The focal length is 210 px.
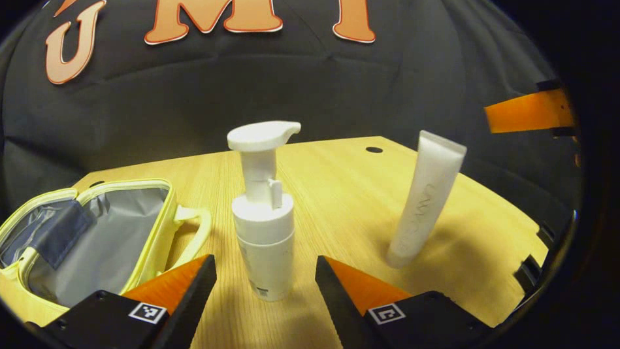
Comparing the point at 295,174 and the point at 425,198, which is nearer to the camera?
the point at 425,198

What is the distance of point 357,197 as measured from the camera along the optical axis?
393 mm

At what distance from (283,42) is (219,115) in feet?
1.028

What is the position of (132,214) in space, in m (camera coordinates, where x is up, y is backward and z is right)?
(-0.088, -0.279, -0.324)

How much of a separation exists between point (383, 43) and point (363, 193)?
0.639 m

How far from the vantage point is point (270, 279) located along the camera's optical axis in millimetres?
158

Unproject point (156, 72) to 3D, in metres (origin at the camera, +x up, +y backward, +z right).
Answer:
(0.332, -0.396, -0.404)

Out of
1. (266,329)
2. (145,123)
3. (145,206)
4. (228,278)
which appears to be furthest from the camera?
(145,123)

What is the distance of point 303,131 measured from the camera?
0.685 m

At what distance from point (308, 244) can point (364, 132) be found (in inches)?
24.26

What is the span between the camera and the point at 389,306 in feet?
0.235

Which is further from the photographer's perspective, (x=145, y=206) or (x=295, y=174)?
(x=295, y=174)

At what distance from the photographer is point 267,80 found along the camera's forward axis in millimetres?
544

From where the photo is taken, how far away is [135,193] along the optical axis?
11.04 inches

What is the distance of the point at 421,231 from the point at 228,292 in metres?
0.226

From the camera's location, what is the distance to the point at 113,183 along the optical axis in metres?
0.263

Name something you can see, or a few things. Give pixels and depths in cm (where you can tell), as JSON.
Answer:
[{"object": "white pump bottle", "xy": [264, 224], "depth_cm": 12.2}, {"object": "pale yellow suitcase", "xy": [91, 234]}, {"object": "white tube", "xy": [424, 201], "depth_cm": 18.3}]

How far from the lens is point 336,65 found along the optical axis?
0.589 m
